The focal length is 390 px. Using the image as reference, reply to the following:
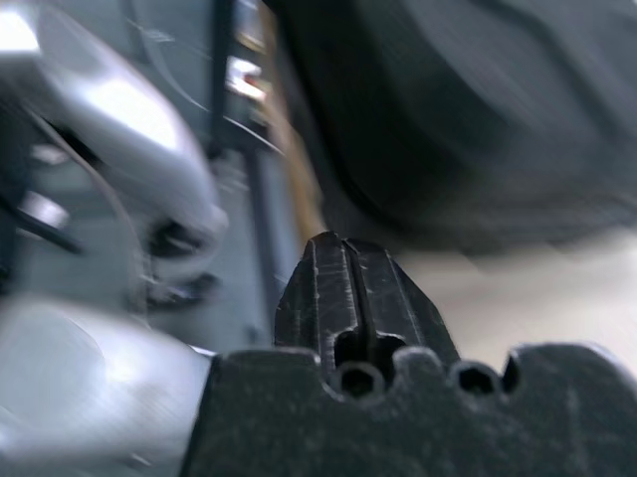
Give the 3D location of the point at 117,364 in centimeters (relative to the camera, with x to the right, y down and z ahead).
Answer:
(-12.8, 8.4, 25.5)

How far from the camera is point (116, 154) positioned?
0.359m

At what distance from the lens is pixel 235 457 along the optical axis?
4.3 cm

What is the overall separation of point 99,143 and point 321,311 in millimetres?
348

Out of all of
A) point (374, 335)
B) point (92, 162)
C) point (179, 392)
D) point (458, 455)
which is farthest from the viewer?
point (92, 162)

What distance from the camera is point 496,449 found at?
0.140ft

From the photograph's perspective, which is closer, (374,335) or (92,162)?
(374,335)

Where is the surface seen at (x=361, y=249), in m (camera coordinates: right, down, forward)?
(0.010, 0.003, 0.083)

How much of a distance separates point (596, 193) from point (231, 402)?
13.6cm

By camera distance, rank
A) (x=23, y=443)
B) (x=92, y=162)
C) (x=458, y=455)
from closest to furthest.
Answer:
(x=458, y=455)
(x=23, y=443)
(x=92, y=162)

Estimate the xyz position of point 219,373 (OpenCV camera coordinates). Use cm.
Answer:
(-1.3, 1.9, 5.3)

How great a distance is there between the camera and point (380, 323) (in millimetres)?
63

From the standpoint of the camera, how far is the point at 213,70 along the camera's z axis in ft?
2.595

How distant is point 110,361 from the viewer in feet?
0.824

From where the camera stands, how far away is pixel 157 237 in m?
0.553

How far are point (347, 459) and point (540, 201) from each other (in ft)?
0.370

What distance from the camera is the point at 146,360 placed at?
281 mm

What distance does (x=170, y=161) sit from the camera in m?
0.404

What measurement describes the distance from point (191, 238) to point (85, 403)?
34.6 cm

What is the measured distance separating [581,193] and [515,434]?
11.1cm

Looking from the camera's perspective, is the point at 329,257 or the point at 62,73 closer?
the point at 329,257

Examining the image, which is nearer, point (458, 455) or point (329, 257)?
point (458, 455)
